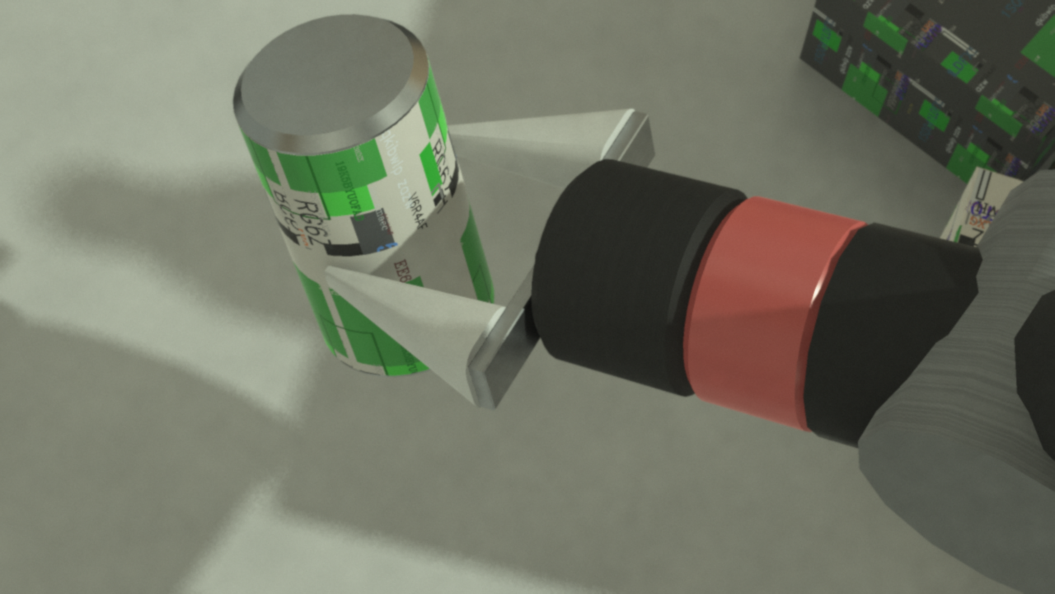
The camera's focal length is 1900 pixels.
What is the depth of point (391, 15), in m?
0.966
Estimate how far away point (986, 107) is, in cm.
87.1
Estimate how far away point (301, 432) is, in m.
0.882
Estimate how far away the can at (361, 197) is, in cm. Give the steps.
Real size ~ 6.4 cm
Opposite edges: (281, 230), (456, 160)
Apparent size = sqrt((456 - 281)**2 + (230 - 160)**2) = 188 px
Depth = focal length * real size / apparent size = 1900 * 6.4 / 188 = 64.7 cm
